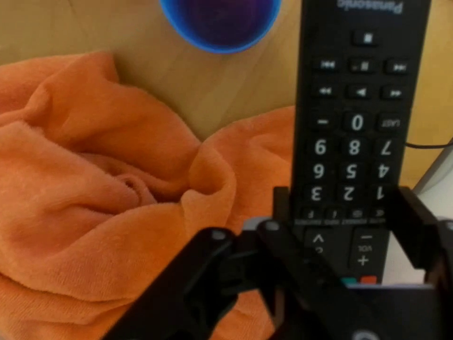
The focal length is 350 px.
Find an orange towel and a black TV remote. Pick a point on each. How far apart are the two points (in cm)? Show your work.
Orange towel: at (100, 183), depth ≈ 26.3 cm
Black TV remote: at (362, 36), depth ≈ 13.2 cm
Gap across the image ≈ 17.7 cm
Depth gap = 26.3 − 13.2 = 13.1 cm
Distance = √(gap across the image² + depth gap²) = √(17.7² + 13.1²) = 22.0 cm
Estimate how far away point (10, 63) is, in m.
0.301
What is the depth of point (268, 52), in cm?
32.2
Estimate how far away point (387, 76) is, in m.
0.139
